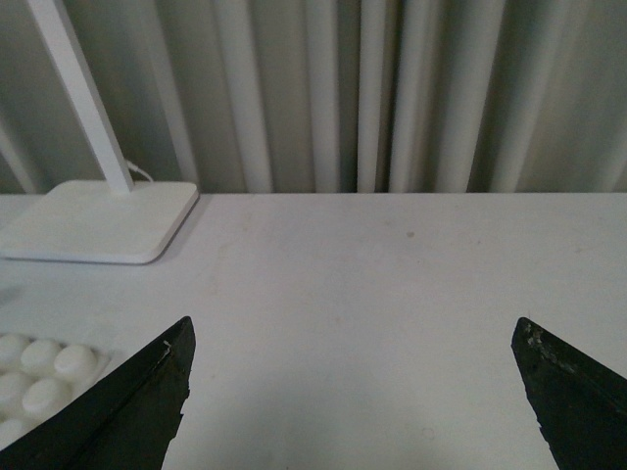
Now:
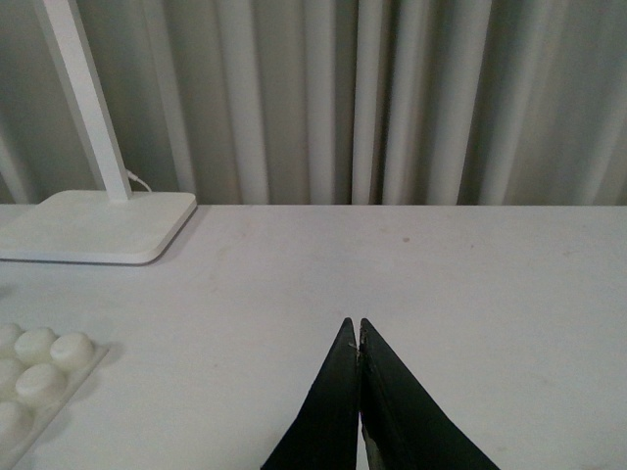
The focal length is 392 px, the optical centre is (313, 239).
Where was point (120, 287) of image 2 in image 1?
[123, 289]
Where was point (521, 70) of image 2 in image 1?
[539, 49]
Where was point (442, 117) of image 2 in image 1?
[451, 102]
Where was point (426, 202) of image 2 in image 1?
[434, 188]
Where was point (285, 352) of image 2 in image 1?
[282, 363]
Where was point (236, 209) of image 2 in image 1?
[239, 199]
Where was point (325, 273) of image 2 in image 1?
[326, 274]
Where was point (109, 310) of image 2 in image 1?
[111, 315]
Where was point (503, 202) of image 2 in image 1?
[515, 188]
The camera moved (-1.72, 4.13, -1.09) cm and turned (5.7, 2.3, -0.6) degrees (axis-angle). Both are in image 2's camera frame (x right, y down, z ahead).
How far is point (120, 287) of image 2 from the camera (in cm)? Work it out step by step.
In image 1: (123, 289)
Lens distortion: small
Without the rotation = (123, 289) rotated by (-5.7, -2.3, 0.6) degrees = (99, 329)
Disparity in y = 329 - 287 = 42 px
Pixels from centre = 329 - 239 = 90 px
Depth = (focal length × move down - pixels from centre × move ahead) / disparity = (392 × 4.13 - 90 × (-1.09)) / 42 = (1618.96 - (-98.1)) / 42 = 1717.06 / 42 = 40.9 cm
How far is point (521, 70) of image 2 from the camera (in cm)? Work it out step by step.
In image 1: (539, 49)
Lens distortion: small
Without the rotation = (539, 49) rotated by (-5.7, -2.3, 0.6) degrees = (512, 101)
Disparity in y = 101 - 70 = 31 px
Pixels from centre = 101 - 239 = -138 px
Depth = (focal length × move down - pixels from centre × move ahead) / disparity = (392 × 4.13 - (-138) × (-1.09)) / 31 = (1618.96 - 150.42) / 31 = 1468.54 / 31 = 47.4 cm
